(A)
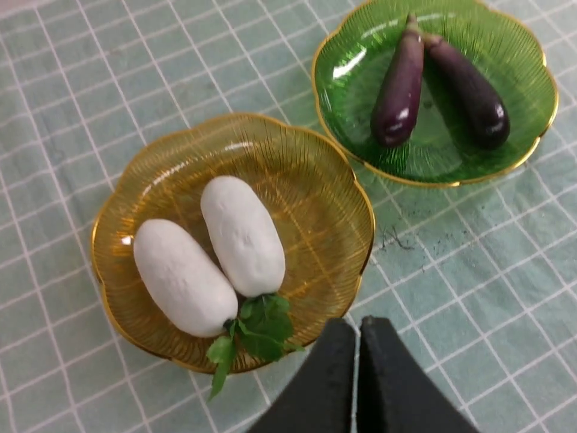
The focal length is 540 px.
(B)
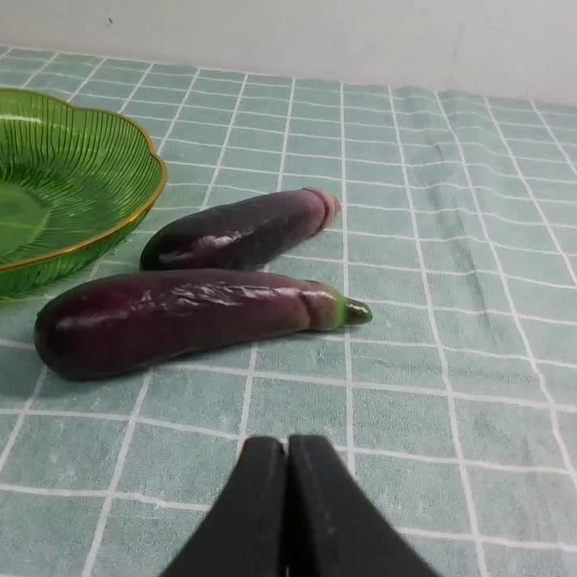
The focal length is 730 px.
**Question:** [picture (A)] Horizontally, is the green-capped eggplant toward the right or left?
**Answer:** right

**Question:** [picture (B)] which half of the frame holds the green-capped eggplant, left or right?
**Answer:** left

